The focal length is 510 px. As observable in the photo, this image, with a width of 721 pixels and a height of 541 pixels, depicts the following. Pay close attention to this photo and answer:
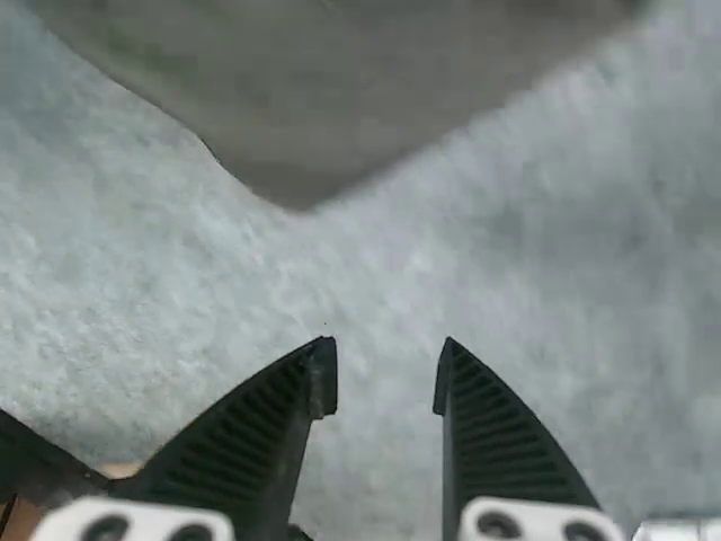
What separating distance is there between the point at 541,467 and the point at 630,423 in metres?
0.157

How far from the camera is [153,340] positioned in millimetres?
207

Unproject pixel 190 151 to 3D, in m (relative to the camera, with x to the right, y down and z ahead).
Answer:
(-0.061, -0.040, 0.171)

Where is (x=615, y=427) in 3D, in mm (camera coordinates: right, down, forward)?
(105, 68, 221)

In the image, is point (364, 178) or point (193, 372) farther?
point (193, 372)

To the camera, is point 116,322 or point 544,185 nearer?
point 544,185

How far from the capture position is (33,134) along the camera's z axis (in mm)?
170

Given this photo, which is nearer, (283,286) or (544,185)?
(544,185)

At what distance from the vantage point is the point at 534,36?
0.153m

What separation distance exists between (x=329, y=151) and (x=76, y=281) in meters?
0.111

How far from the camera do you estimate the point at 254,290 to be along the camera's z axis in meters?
0.195

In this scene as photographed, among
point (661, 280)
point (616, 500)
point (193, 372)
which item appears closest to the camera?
point (661, 280)

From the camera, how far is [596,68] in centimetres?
15.6

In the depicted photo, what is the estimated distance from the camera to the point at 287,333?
203mm

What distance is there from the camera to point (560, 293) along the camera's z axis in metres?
0.192

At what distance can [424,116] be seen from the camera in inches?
6.45

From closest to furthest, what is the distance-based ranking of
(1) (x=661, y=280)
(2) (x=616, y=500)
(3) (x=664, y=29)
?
(3) (x=664, y=29) < (1) (x=661, y=280) < (2) (x=616, y=500)

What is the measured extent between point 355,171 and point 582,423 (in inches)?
5.76

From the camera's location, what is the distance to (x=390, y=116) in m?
0.164

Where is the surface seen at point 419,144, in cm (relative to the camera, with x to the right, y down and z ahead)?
(1.6, -4.2, 16.8)

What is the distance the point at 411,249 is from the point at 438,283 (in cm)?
1.8

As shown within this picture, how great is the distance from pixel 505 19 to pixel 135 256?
15.0cm

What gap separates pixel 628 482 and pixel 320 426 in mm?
144
